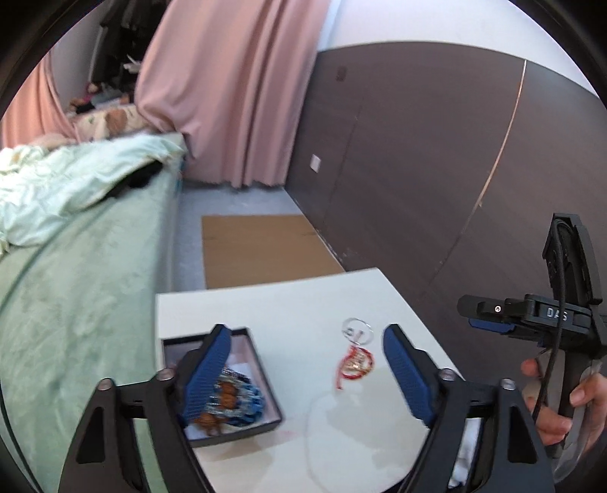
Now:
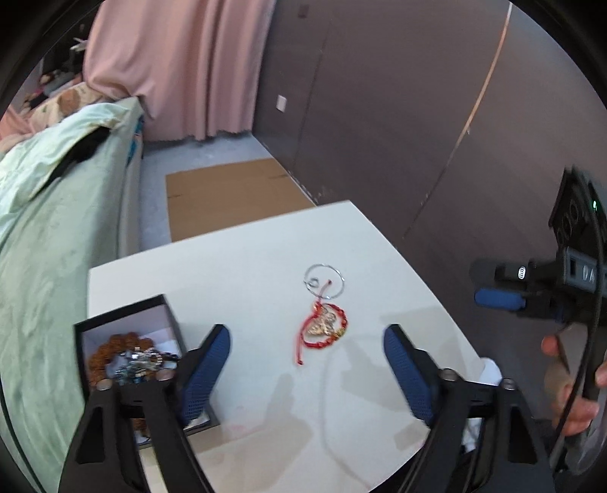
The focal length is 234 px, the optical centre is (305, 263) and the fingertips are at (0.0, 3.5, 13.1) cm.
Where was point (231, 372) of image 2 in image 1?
[286, 391]
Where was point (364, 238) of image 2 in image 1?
[388, 300]
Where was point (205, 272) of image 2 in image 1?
[266, 315]
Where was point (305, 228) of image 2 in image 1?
[343, 289]
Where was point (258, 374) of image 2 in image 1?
[307, 395]
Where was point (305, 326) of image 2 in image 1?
[343, 363]
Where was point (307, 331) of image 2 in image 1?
[344, 366]
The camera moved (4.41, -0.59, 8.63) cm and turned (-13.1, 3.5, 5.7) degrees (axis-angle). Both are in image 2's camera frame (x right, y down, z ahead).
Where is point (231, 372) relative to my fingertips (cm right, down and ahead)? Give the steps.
In image 1: (286, 391)
Lens distortion: too large to triangulate
Estimated depth: about 20.1 cm
Right of the camera: about -7.2 cm
Down from the camera: about 10.5 cm
Offset = (right, down, depth) - fingertips = (-7.2, 10.5, 20.1) - (0.0, 3.5, 13.1) = (-7.2, 7.0, 7.0) cm
Would the fingertips close on that exact spot? no
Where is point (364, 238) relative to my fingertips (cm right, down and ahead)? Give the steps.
In image 1: (388, 300)
Lens distortion: small
Corrected for the turn = (388, 300) rotated by (13.1, -3.5, -5.7) degrees = (372, 239)
Disparity in x = 372 - 364 = 8 px, too small to triangulate
Estimated depth: about 35.6 cm
Right of the camera: about 9.1 cm
Down from the camera: about -3.9 cm
Offset = (right, down, depth) - fingertips = (9.1, -3.9, 35.6) - (0.0, 3.5, 13.1) = (9.1, -7.4, 22.5) cm
Would the fingertips close on that exact spot? no
